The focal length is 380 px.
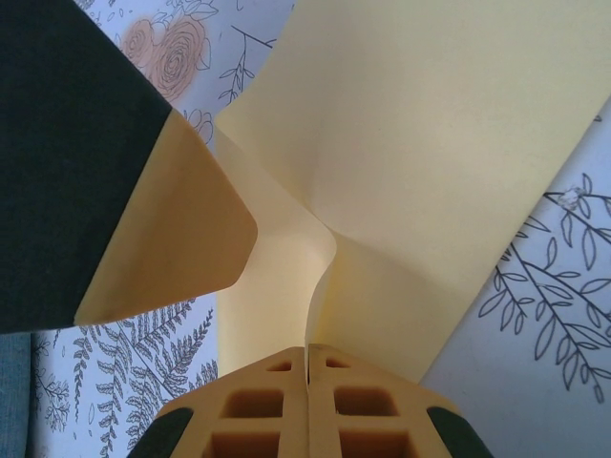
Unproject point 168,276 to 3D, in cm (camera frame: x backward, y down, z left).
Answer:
(-6.5, 0.8, 2.4)

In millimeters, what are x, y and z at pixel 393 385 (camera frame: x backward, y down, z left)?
(-71, 30, -16)

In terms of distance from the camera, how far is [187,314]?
0.132m

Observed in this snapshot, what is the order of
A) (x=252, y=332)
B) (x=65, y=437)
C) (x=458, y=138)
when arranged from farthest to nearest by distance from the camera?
(x=65, y=437) > (x=252, y=332) > (x=458, y=138)

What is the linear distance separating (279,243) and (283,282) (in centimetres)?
1.2

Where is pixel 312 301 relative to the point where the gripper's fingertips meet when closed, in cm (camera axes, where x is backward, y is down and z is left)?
(-0.7, -1.5, -0.1)

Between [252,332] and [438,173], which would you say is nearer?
[438,173]

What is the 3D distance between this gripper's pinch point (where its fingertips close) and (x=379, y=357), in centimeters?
1.8

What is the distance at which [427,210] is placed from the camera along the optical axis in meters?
0.088

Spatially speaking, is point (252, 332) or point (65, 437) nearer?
point (252, 332)

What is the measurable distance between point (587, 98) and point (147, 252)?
0.087 metres

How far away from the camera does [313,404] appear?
0.213 ft

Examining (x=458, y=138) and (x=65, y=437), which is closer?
(x=458, y=138)

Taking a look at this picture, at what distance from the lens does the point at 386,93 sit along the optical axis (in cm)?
10.0

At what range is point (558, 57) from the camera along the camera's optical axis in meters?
0.078

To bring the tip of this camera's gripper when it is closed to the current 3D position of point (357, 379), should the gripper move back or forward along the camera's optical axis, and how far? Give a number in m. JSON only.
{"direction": "back", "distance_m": 0.020}

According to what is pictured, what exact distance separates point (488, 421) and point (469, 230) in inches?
1.53

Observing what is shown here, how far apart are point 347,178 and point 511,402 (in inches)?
2.48

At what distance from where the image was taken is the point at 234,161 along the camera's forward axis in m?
0.130

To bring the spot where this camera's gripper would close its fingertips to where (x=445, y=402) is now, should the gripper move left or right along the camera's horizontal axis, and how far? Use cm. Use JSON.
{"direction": "right", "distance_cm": 2.4}

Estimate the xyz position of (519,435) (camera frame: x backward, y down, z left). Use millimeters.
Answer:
(-71, 40, -41)

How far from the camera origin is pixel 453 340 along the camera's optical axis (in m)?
0.080

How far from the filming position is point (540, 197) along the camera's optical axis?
0.248 ft

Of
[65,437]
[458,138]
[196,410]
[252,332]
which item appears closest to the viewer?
[196,410]

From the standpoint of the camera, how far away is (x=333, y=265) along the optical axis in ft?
0.328

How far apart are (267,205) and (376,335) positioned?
0.051m

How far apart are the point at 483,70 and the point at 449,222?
0.036 m
